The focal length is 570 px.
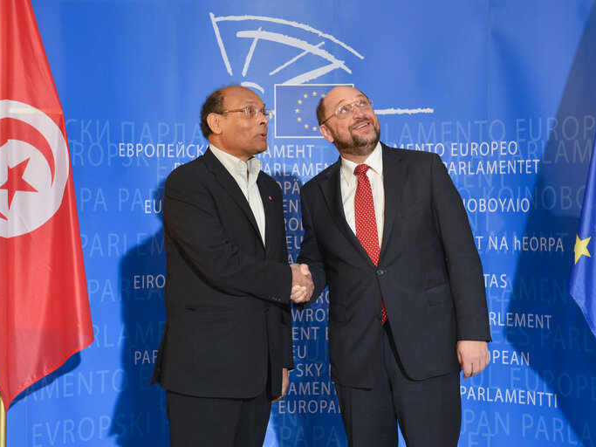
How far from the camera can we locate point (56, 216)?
3058 millimetres

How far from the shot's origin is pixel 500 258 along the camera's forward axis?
11.1 ft

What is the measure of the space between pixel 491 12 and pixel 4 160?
113 inches

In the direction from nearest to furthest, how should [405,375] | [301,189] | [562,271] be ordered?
1. [405,375]
2. [301,189]
3. [562,271]

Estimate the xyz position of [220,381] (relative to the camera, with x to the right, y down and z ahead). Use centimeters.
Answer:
(-29, 59, 213)

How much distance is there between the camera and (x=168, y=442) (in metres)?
3.51

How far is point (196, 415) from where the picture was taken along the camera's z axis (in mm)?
2142

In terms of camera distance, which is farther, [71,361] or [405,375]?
[71,361]

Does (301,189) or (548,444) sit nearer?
(301,189)

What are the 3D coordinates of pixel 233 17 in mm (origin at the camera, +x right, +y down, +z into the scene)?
(-394, -1262, 3494)

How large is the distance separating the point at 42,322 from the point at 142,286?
0.63m

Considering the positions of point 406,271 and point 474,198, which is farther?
point 474,198

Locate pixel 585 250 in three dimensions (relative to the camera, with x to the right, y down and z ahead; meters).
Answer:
(1.44, 0.13, 2.82)

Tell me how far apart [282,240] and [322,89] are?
4.53ft

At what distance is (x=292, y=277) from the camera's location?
221cm

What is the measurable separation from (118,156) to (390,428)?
2.24 meters

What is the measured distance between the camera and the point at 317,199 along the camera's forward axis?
2489 mm

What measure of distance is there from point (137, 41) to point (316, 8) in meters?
1.10

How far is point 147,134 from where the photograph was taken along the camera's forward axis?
348 centimetres

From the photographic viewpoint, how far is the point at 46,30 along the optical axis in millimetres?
3420

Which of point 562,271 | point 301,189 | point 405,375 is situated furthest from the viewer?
point 562,271

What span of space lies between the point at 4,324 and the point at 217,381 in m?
1.47

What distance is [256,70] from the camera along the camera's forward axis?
350 centimetres
